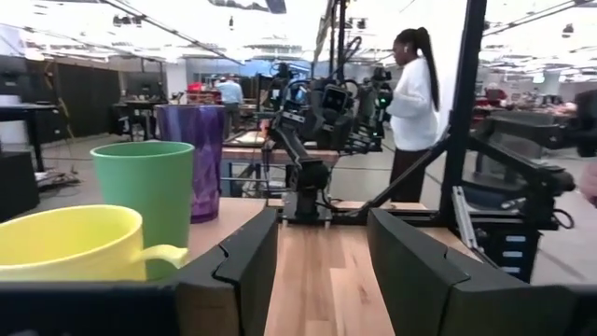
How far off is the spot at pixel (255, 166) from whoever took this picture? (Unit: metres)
approx. 1.9 m

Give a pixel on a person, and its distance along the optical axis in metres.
(410, 93), 1.9 m

